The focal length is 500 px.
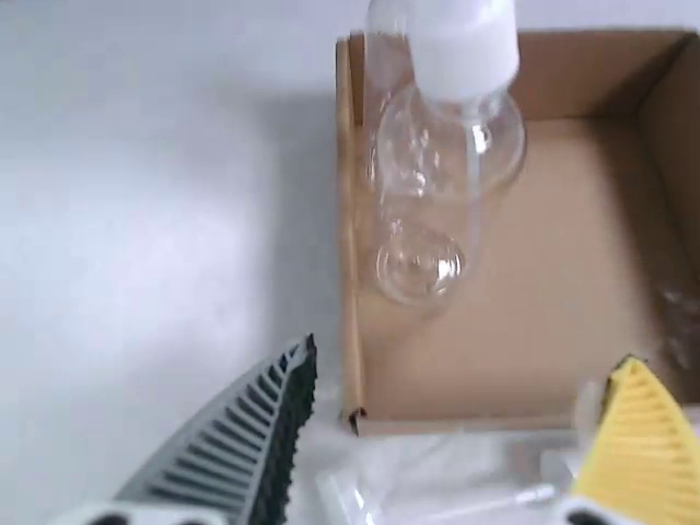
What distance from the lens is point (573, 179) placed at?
0.241m

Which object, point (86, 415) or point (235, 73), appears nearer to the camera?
point (86, 415)

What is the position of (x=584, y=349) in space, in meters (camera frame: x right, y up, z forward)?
(0.100, -0.037, 0.205)

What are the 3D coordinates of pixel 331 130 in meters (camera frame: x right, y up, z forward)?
(-0.005, 0.065, 0.253)

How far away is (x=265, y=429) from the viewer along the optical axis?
0.323 feet

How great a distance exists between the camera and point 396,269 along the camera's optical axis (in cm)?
21.6

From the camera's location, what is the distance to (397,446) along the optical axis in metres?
0.181

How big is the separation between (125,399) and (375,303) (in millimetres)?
105

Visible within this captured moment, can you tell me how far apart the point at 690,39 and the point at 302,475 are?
245 millimetres

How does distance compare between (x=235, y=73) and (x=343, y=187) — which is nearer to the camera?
(x=343, y=187)

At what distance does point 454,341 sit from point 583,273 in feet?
0.220

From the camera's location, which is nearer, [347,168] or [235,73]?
[347,168]

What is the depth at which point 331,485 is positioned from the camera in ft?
0.575

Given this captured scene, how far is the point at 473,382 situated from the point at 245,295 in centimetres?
10.0

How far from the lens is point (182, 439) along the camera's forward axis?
95 millimetres

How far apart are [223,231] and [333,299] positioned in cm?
6.1

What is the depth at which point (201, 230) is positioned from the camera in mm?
226

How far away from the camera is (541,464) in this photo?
18.2 cm

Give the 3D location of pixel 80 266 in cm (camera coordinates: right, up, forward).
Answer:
(-11.2, -0.3, 21.3)

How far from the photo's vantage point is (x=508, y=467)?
17.9cm

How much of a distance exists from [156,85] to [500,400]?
228 mm
